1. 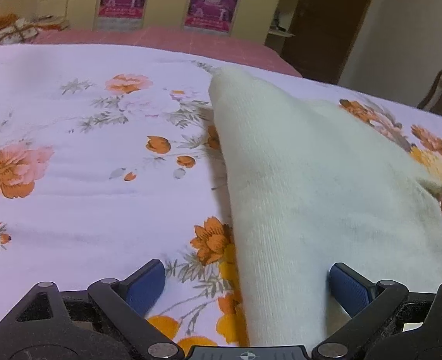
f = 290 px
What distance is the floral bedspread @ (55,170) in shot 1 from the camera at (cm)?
18.2 cm

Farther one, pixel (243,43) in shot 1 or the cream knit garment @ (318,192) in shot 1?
Pixel (243,43) in shot 1

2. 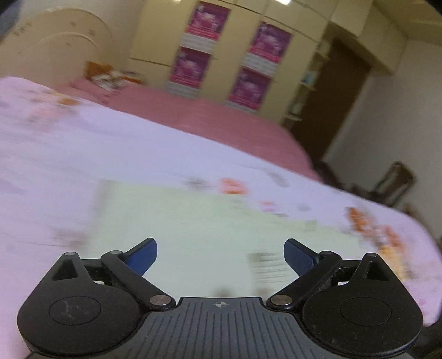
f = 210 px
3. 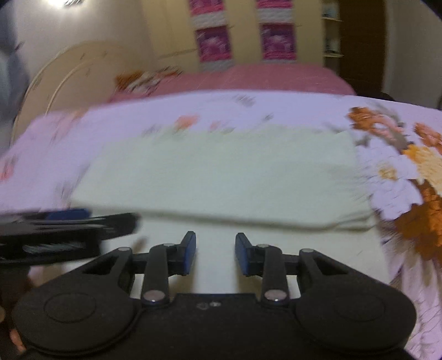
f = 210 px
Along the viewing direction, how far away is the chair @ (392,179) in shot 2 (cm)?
179.8 cm

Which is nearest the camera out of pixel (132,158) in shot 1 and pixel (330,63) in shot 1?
Pixel (132,158) in shot 1

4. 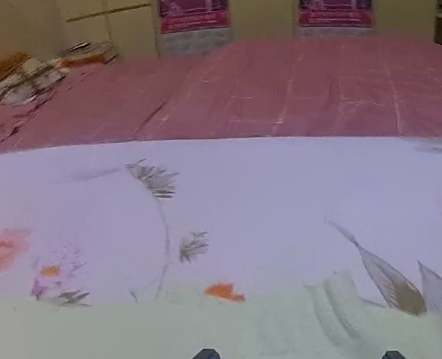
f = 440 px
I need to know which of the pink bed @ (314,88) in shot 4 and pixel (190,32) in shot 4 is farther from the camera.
Pixel (190,32) in shot 4

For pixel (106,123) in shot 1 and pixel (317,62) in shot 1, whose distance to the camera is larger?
Pixel (317,62) in shot 1

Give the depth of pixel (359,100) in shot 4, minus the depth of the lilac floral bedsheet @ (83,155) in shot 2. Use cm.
84.6 cm

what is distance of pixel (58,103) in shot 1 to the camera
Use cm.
25.4 cm

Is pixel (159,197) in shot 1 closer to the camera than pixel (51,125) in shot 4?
Yes

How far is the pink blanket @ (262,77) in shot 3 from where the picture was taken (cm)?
131.1 cm

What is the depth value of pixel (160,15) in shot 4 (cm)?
231.5 cm

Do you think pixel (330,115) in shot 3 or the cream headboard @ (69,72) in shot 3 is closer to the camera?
Pixel (330,115) in shot 3

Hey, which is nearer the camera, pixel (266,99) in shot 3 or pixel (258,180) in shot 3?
Pixel (258,180) in shot 3

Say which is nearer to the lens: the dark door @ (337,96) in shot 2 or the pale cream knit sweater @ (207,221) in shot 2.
The pale cream knit sweater

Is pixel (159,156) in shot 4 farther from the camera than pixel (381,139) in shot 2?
No

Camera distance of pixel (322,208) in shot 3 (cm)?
17.0 cm

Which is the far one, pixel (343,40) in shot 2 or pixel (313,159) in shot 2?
Pixel (313,159) in shot 2

